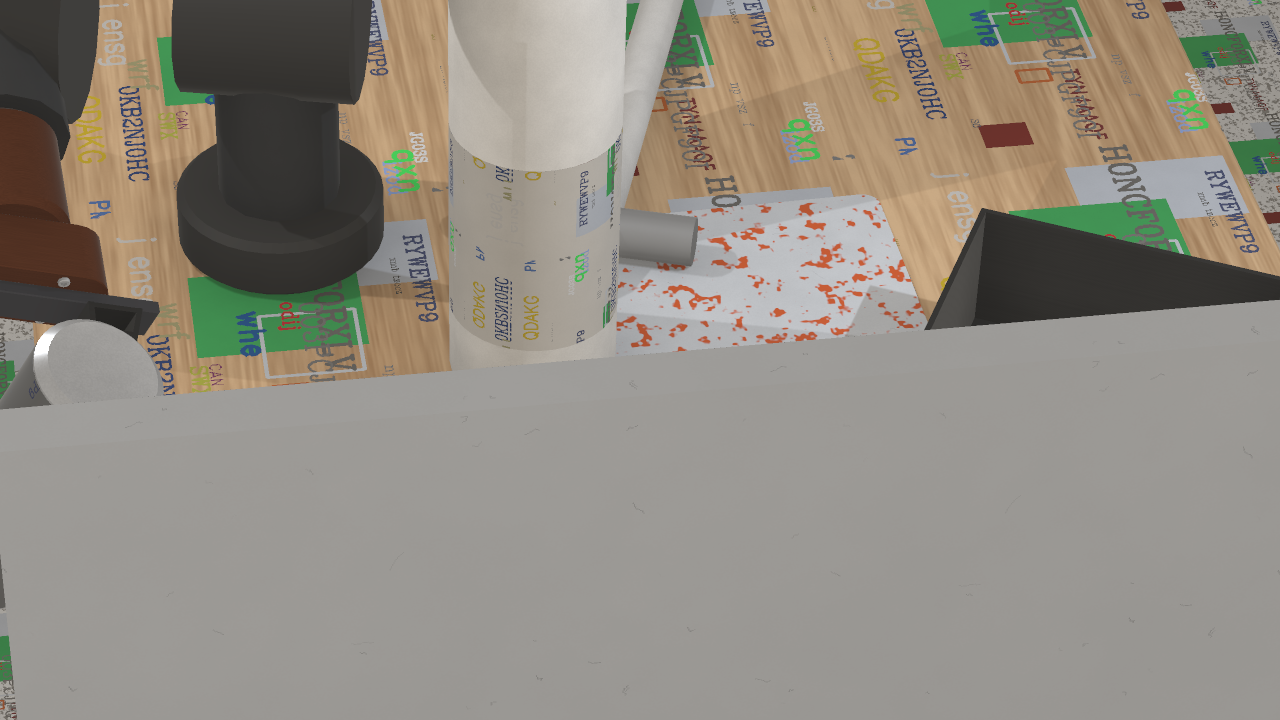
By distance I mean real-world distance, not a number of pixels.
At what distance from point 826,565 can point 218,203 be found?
2.925 feet

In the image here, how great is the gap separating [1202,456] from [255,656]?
313 millimetres

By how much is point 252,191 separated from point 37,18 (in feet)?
1.560

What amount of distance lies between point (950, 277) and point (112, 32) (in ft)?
1.853

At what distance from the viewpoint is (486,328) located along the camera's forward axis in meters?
1.998

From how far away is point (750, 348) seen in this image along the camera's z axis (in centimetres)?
122.7

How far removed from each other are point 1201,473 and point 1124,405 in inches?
1.73

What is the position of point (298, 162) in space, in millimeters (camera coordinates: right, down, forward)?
(-181, -105, 2065)

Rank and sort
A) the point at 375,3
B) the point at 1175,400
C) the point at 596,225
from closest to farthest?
the point at 1175,400, the point at 596,225, the point at 375,3

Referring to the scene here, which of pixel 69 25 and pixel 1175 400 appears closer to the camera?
pixel 1175 400

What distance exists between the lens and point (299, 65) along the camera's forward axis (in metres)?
2.007

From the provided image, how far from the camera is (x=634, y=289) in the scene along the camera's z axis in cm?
210.5

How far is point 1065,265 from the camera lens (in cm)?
204.8

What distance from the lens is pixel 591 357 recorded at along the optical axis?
6.622ft

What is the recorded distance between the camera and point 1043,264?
2052 mm

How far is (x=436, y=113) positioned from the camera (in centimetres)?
222.6

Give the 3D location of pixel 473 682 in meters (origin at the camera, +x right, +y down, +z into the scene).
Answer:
(-0.055, 0.106, 1.274)

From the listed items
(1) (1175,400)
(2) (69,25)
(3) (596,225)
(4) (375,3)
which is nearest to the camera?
(1) (1175,400)

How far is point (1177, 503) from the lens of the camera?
4.186 feet

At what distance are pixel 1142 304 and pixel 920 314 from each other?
0.405 ft

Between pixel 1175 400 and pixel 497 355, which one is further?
pixel 497 355

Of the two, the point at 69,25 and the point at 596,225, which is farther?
the point at 596,225

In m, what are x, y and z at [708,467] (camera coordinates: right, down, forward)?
(0.022, 0.034, 1.231)
